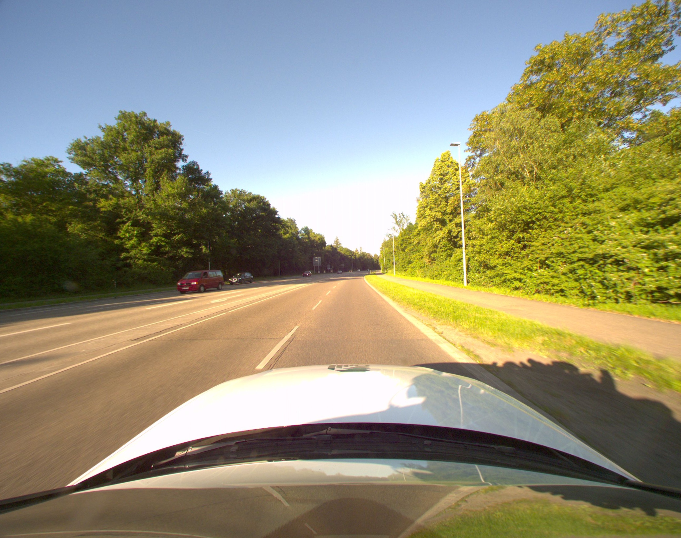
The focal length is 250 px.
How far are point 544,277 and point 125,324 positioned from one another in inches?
598

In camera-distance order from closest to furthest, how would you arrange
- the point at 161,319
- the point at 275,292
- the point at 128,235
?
the point at 161,319 → the point at 275,292 → the point at 128,235

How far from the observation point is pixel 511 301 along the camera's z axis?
35.1ft

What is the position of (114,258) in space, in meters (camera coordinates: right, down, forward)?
(-24.25, -0.91, 26.77)

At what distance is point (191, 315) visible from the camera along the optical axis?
9.06m

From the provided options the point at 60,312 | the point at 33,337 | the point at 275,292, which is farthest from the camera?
the point at 275,292

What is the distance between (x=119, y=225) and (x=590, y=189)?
49869 millimetres

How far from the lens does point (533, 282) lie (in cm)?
1107

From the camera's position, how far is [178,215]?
31787 mm

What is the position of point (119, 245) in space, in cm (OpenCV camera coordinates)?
(-2771, -271, 3132)

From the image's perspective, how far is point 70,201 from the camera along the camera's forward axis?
28.5 m

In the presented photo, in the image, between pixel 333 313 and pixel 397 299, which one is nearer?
pixel 333 313

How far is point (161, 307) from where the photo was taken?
1161 cm

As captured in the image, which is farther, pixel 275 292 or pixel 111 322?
pixel 275 292

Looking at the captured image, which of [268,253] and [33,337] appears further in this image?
[268,253]

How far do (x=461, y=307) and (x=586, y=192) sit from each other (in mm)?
7162

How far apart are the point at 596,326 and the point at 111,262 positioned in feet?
120

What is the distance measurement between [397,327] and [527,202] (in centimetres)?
973

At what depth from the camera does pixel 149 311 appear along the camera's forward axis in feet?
34.2

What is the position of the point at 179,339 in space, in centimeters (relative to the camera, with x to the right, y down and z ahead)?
(-384, 164, 591)

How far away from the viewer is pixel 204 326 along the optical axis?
7.16 meters

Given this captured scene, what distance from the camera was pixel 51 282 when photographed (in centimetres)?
2097

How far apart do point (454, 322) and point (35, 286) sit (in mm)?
30518
